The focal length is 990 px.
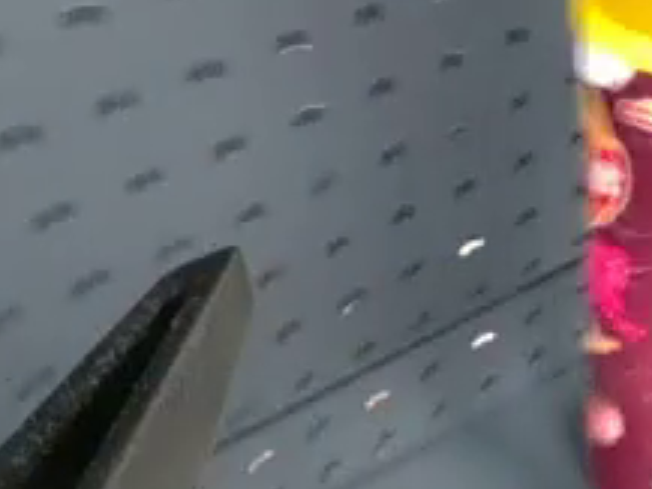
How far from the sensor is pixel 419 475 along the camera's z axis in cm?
37.0

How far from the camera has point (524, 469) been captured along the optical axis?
1.197 ft

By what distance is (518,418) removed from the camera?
38.2cm

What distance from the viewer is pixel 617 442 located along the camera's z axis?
327 mm
